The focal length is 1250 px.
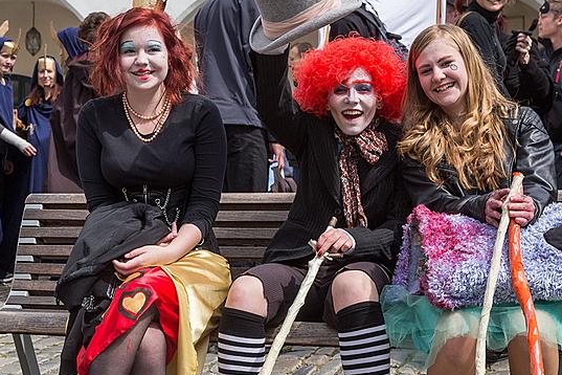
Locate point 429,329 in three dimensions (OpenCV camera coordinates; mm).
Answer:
(443, 422, 3692)

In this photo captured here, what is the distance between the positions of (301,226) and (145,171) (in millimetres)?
555

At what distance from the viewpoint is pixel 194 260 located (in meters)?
4.04

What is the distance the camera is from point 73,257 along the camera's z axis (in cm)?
396

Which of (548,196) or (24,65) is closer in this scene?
(548,196)

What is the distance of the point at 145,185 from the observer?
4.23 metres

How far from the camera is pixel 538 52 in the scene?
705 cm

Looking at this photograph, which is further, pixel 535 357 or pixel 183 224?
pixel 183 224

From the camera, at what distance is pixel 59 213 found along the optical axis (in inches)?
190

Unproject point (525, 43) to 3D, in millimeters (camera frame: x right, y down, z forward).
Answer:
(1258, -739, 6396)

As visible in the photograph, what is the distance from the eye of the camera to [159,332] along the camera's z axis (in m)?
3.76

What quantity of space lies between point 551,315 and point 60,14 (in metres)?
18.8

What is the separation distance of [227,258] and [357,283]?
1101 mm

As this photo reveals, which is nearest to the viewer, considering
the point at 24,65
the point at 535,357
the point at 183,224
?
the point at 535,357

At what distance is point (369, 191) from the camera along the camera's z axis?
4.10 meters

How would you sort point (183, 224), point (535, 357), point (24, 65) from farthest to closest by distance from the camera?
1. point (24, 65)
2. point (183, 224)
3. point (535, 357)

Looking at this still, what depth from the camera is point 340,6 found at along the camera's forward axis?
417cm

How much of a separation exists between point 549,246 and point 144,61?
1.49 m

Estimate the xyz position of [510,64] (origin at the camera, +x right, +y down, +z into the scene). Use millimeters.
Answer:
(1193, -640, 6481)

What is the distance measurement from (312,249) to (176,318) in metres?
0.52

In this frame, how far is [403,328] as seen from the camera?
3752mm

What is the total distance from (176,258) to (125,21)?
0.85m
